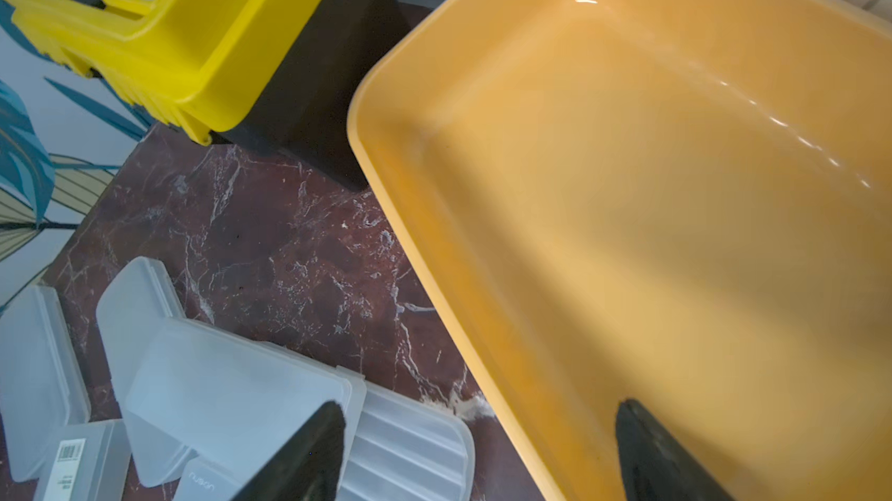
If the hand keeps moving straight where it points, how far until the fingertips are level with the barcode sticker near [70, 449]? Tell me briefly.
The barcode sticker near [70, 449]: 123 millimeters.

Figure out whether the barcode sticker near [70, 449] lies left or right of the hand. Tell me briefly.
left

